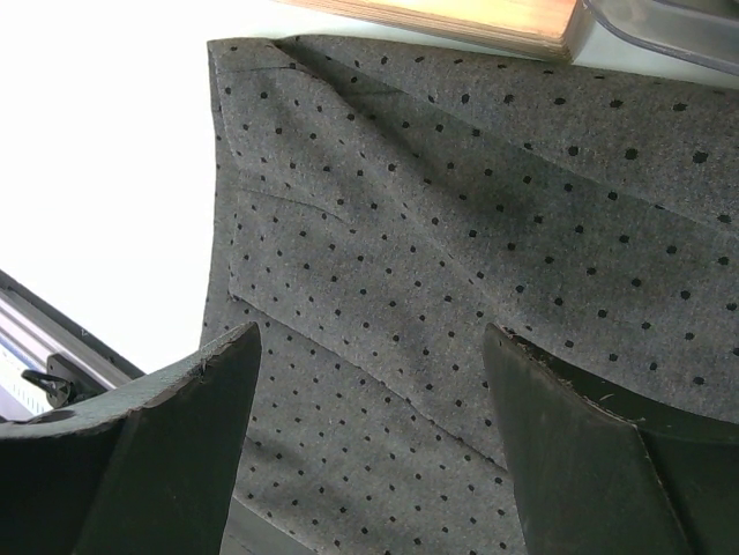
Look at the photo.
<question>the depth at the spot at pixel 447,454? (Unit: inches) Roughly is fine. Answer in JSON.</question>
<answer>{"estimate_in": 11}</answer>
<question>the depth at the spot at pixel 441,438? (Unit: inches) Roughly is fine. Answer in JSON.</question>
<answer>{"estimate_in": 11}</answer>
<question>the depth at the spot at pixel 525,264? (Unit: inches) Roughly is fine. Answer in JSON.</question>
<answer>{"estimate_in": 9}</answer>
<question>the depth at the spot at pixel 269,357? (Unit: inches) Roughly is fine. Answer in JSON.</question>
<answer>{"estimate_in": 14}</answer>
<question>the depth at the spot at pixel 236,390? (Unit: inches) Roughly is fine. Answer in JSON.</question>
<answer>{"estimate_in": 5}</answer>
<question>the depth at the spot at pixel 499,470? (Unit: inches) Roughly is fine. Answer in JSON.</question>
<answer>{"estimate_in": 11}</answer>
